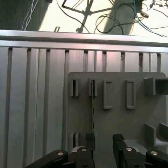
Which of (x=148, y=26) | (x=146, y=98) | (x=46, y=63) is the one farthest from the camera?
(x=148, y=26)

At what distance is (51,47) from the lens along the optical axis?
0.301 metres

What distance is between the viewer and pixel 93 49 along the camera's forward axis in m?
0.298

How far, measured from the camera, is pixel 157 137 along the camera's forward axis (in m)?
0.266

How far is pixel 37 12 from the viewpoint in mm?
1171

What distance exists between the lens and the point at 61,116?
11.54 inches

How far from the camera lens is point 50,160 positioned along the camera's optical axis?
0.307ft

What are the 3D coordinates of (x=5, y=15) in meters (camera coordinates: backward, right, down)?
(-1.189, -0.643, -0.563)

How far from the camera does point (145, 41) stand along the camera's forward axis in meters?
0.291

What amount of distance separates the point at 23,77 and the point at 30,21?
1.053 m

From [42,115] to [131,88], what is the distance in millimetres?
192

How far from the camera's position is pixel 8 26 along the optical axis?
118.4cm

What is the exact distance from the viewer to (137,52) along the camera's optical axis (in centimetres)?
29.4

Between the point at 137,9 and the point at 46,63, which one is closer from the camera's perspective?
the point at 46,63

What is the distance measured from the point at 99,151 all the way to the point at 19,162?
6.61 inches

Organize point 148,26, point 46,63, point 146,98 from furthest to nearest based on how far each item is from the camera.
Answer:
point 148,26 → point 46,63 → point 146,98

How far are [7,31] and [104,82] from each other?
231mm

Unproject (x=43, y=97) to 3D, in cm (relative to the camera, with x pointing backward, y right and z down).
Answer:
(-29.7, -8.4, 2.8)

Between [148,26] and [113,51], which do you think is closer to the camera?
[113,51]

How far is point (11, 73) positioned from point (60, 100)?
0.117m

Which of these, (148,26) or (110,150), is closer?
(110,150)

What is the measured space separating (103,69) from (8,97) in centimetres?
21.0

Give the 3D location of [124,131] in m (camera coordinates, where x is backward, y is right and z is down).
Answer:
(-0.279, 0.083, 0.097)
